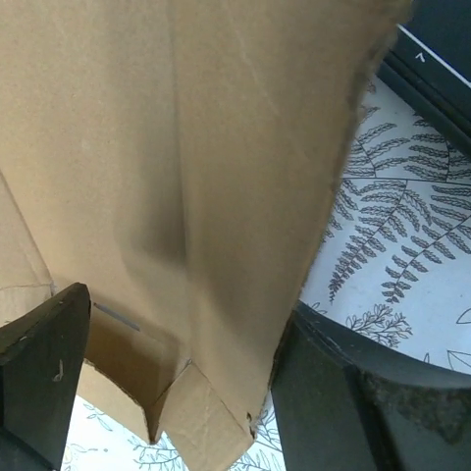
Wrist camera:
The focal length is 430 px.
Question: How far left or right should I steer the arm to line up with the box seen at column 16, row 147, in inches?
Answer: Left: 2.3 in

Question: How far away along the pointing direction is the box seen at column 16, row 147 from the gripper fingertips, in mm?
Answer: 45 mm

